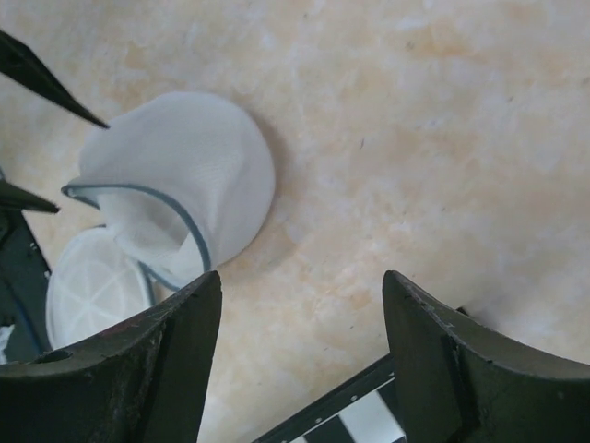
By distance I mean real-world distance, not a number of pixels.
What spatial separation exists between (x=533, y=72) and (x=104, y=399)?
0.318 meters

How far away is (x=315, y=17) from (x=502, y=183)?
0.211m

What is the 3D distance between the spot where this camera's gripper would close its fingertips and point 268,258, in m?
0.207

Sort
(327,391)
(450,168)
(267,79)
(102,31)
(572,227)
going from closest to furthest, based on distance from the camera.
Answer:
(572,227) → (450,168) → (327,391) → (267,79) → (102,31)

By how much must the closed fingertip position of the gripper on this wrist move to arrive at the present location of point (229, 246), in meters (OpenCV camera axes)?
(-0.052, -0.002, 0.156)

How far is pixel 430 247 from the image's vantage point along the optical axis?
0.296 meters

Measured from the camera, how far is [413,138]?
306mm

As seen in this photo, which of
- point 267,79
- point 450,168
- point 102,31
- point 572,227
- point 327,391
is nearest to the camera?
point 572,227

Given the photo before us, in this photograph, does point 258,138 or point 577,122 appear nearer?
point 577,122

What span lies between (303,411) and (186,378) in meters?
0.237

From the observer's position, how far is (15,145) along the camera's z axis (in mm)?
520

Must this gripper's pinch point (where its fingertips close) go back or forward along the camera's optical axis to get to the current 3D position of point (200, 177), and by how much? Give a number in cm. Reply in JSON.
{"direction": "forward", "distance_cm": 13.7}

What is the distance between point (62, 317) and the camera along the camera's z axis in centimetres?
44.3

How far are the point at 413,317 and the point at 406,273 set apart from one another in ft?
0.676

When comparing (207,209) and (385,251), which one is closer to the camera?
(207,209)

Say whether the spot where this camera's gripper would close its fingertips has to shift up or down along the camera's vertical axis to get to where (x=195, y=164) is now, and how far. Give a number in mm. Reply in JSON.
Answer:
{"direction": "up", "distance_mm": 63}

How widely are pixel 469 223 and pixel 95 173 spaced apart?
288mm

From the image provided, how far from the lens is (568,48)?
0.265 m

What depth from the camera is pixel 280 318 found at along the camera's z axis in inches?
13.60

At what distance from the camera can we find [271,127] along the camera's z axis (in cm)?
36.1

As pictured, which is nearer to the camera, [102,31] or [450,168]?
[450,168]

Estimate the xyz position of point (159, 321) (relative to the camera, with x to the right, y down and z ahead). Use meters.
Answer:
(-0.032, 0.023, 0.094)

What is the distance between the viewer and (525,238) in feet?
0.883

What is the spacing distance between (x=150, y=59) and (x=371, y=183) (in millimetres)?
278

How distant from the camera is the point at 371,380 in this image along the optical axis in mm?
289

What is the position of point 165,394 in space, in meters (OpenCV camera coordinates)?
(-0.029, 0.039, 0.090)

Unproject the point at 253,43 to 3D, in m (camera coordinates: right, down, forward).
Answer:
(-0.039, -0.166, 0.375)
